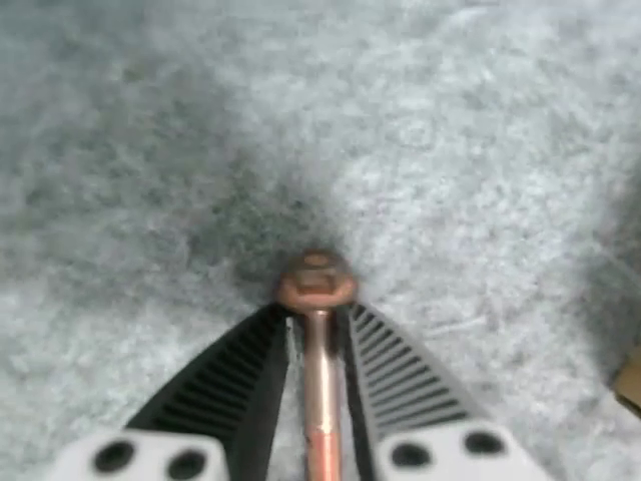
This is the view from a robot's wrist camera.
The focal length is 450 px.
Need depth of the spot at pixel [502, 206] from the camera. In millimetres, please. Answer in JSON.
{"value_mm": 117}
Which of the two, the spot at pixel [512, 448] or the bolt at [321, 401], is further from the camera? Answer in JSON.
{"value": "bolt at [321, 401]"}
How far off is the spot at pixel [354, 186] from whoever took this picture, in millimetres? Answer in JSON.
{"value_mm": 113}
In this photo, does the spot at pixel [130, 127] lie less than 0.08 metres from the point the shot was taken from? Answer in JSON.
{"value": false}
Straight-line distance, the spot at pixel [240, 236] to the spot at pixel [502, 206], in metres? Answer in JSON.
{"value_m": 0.067}
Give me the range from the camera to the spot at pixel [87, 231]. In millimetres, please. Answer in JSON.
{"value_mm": 109}
